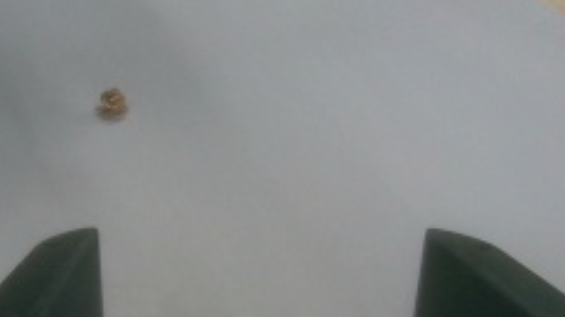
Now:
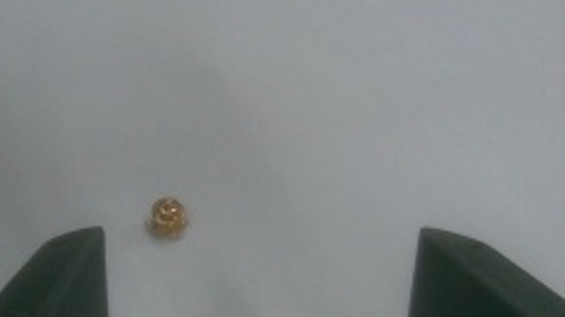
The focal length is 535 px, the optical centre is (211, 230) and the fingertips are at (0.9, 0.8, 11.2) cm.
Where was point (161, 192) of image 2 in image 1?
[108, 87]
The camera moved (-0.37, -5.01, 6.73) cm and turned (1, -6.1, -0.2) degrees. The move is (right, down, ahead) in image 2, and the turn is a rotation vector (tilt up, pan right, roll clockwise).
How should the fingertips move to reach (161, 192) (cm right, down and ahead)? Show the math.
In image 1: (108, 87)
Lens distortion: small
Without the rotation = (108, 87) rotated by (-1, 6.1, 0.2) degrees = (167, 99)
Shift in y = 99 − 192 = -93 px
Pixels from centre = 99 − 230 = -131 px
Depth = (focal length × move down − pixels from centre × move ahead) / shift = (535 × (-5.01) − (-131) × 6.73) / (-93) = (-2680.35 − (-881.63)) / (-93) = -1798.72 / (-93) = 19.3 cm
Right of the camera = (x − centre x) × depth / focal length = (161 − 211) × 19.3 / 535 = -1.8 cm
Down from the camera = (y − centre y) × depth / focal length = (192 − 230) × 19.3 / 535 = -1.4 cm
Offset = (right, down, depth) − fingertips = (-1.8, -1.4, 19.3) − (0.9, 0.8, 11.2) = (-2.7, -2.2, 8.1) cm
Between the fingers? no
